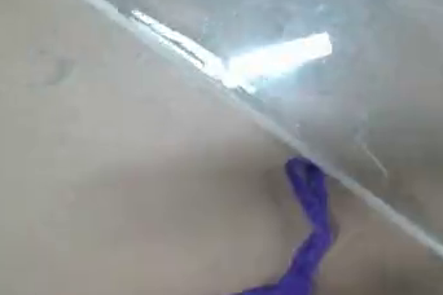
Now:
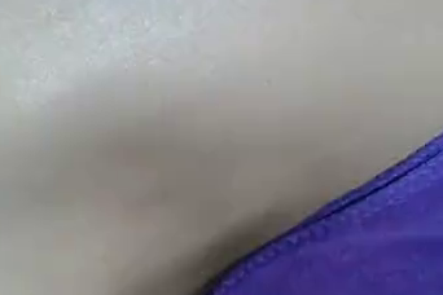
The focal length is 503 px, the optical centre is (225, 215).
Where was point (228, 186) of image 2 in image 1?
out of view
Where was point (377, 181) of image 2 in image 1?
out of view
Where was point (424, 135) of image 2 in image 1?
out of view
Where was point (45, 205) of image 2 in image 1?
out of view
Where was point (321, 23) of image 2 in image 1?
out of view
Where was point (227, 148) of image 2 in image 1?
out of view
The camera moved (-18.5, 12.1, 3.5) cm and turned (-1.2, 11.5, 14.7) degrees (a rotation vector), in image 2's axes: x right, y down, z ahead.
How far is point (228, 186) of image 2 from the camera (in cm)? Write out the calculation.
Same point in image 1: out of view, so can't triangulate
Estimated depth ~ 16.1 cm
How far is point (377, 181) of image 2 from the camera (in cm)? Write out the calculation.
Same point in image 1: out of view, so can't triangulate
Estimated depth ~ 16.5 cm
